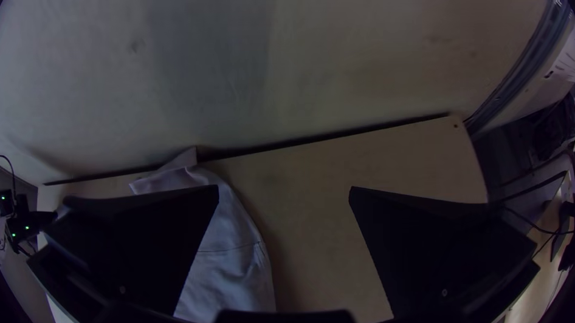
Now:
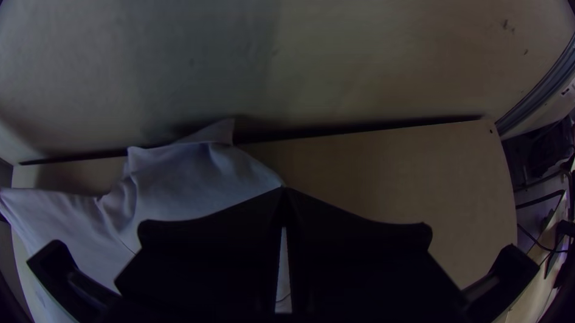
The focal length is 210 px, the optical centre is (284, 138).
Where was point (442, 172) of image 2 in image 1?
[398, 165]
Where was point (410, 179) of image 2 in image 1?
[368, 172]
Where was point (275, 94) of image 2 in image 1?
[259, 120]
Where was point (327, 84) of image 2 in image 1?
[292, 111]
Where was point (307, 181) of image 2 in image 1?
[288, 177]
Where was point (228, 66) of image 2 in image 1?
[226, 107]
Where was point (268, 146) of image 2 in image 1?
[260, 154]
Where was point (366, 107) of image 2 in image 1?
[327, 121]
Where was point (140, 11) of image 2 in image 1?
[167, 81]
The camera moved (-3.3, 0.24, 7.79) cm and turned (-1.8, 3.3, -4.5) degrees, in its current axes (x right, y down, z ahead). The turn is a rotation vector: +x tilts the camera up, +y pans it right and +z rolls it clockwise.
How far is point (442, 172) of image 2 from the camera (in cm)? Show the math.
Same point in image 1: (398, 165)
Lens distortion: too large to triangulate
Estimated depth ≈ 16.8 cm
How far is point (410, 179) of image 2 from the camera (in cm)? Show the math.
Same point in image 1: (368, 172)
Lens distortion: too large to triangulate
Estimated depth ≈ 16.8 cm
